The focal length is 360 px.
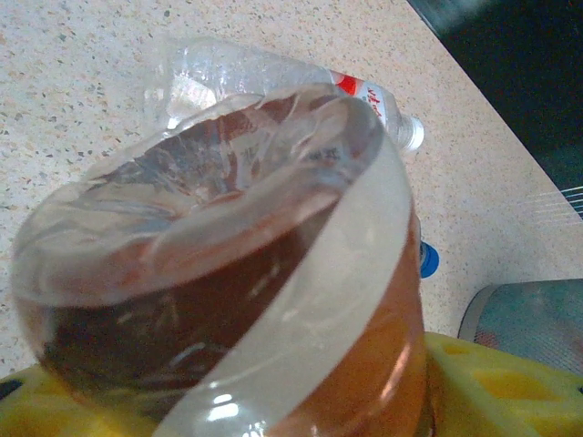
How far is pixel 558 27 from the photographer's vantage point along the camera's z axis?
39.2 centimetres

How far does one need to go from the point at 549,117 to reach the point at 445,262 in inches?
11.62

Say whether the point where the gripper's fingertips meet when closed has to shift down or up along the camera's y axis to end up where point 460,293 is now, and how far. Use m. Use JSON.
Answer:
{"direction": "down", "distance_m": 0.048}

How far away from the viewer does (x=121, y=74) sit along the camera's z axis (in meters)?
0.214

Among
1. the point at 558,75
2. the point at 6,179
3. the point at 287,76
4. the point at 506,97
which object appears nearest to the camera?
the point at 6,179

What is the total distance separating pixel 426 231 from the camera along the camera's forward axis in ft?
1.201

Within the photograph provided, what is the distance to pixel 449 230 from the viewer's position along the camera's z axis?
15.39 inches

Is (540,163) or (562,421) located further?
(540,163)

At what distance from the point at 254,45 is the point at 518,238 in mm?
437

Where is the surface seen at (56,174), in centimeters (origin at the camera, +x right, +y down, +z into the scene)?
(-12.5, -2.3, 18.7)

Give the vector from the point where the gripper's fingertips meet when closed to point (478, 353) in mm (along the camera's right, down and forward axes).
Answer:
(38, -6, -19)

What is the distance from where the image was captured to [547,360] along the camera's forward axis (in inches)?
11.81

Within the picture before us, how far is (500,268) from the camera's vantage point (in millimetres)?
445

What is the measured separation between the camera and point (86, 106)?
7.86 inches

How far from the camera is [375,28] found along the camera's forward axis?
0.371 meters

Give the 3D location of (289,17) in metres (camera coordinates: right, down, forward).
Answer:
(-0.002, -0.172, 0.301)

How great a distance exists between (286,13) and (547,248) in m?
0.516

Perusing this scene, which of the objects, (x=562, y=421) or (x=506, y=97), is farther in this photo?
(x=506, y=97)

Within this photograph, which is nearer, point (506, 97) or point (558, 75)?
point (558, 75)

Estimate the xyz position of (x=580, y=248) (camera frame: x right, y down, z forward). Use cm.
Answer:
(51.5, 5.5, 62.4)

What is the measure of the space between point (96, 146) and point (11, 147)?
38mm

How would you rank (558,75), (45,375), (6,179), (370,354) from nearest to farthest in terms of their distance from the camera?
(370,354) → (45,375) → (6,179) → (558,75)

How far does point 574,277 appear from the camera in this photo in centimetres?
58.6

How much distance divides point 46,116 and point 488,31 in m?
0.464

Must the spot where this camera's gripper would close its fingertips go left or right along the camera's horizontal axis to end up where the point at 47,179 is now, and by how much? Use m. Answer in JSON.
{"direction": "left", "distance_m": 0.129}

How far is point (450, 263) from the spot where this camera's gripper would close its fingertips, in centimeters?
33.6

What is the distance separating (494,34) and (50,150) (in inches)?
18.67
